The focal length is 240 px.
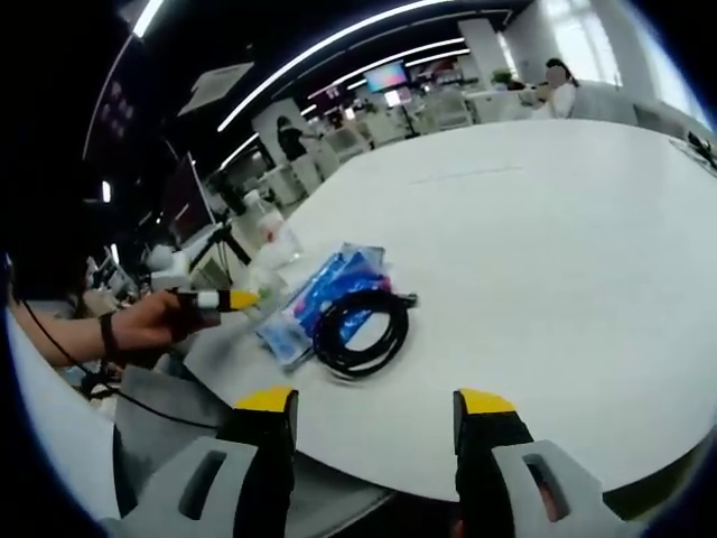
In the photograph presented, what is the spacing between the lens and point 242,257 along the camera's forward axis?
0.785 m

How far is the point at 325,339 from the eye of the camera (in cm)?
26.5

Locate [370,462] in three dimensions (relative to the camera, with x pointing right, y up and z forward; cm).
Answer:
(0.2, -16.0, 16.3)

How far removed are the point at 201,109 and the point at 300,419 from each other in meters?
5.439

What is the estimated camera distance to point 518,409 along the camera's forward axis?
144 mm

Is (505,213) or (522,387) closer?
(522,387)

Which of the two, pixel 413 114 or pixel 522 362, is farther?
pixel 413 114

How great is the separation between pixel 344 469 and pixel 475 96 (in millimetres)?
3395

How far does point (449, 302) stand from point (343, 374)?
5.67 inches

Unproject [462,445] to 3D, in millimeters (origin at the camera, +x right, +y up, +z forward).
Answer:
(34, -60, 66)

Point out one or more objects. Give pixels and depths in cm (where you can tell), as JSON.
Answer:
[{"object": "bottle", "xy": [272, 241], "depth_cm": 46.7}, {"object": "cable", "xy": [362, 331]}, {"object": "packet", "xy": [319, 298], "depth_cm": 30.3}]

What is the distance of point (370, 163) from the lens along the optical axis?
89.6 centimetres

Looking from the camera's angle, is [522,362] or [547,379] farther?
[522,362]

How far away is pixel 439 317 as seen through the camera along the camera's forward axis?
248 millimetres

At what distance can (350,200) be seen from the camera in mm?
640

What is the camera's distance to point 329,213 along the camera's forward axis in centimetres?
63.1

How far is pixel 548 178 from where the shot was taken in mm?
337

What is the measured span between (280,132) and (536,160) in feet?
11.316
